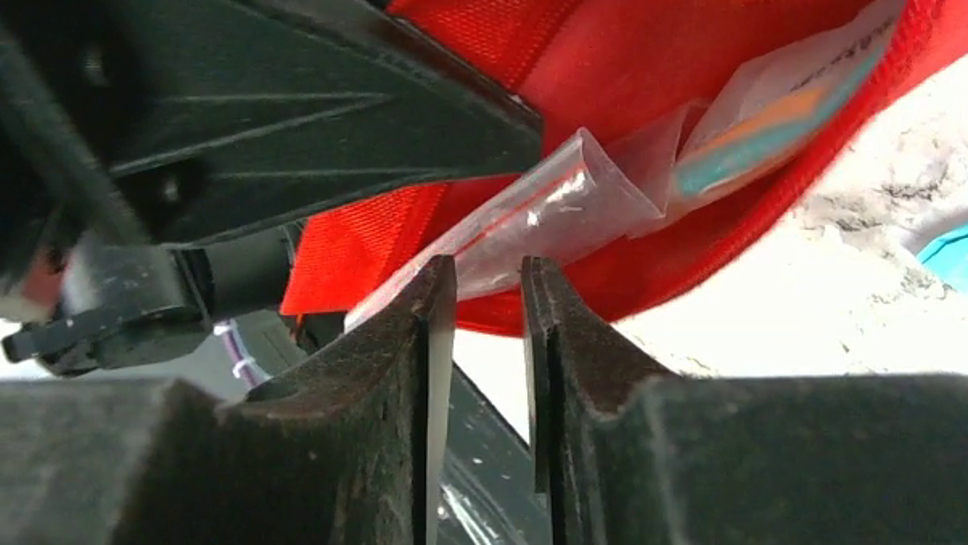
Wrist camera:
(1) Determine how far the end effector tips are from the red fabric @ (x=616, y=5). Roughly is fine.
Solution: Around 0.07 metres, I'd say.
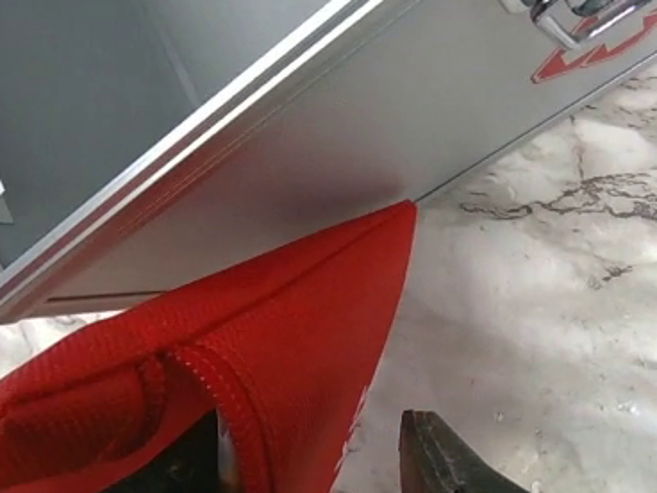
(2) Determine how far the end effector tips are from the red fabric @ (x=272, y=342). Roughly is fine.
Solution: Around 0.03 metres, I'd say.
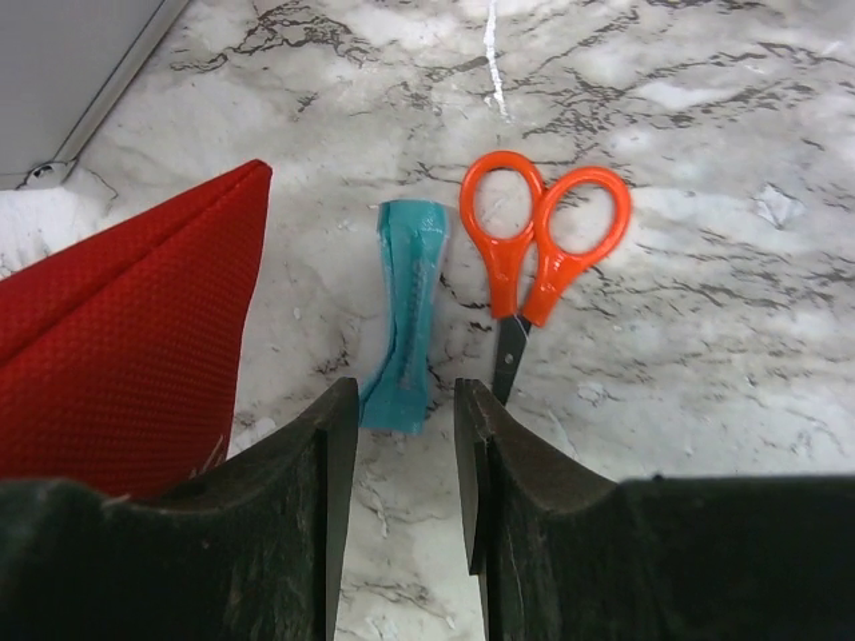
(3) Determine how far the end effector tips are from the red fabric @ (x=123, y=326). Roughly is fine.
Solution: Around 0.08 metres, I'd say.
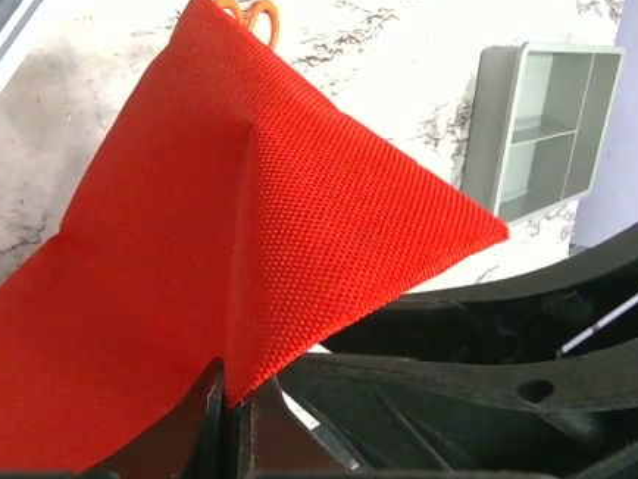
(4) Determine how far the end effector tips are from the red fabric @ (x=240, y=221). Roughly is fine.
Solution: Around 0.04 metres, I'd say.
